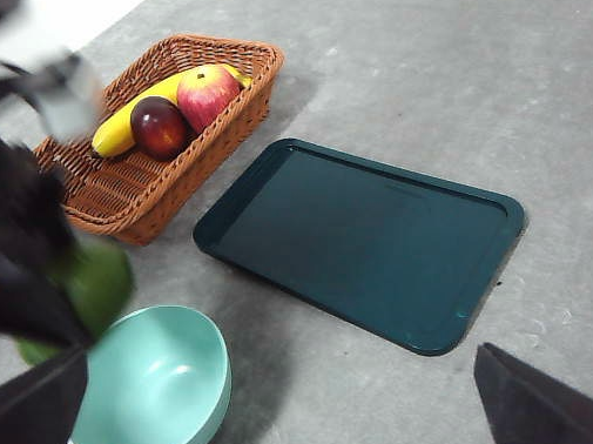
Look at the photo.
Query: Tell me the x, y and z of the avocado as seen from the camera, in cm, with x right, y down, z forward.
Result: -10.2, 3.1, 29.4
